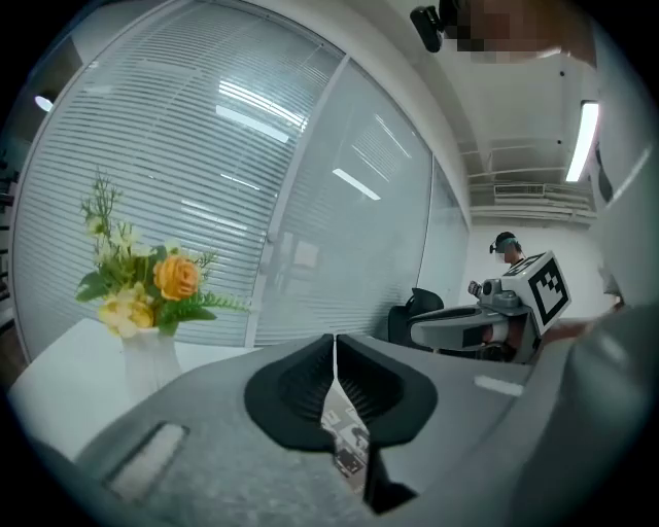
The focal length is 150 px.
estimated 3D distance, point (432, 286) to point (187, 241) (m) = 1.69
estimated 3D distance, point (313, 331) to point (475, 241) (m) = 3.26
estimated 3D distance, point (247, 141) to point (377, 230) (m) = 0.67
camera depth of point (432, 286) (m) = 1.30
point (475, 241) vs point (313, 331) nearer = point (313, 331)
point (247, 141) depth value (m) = 0.39
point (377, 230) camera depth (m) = 0.77
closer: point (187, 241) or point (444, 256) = point (187, 241)
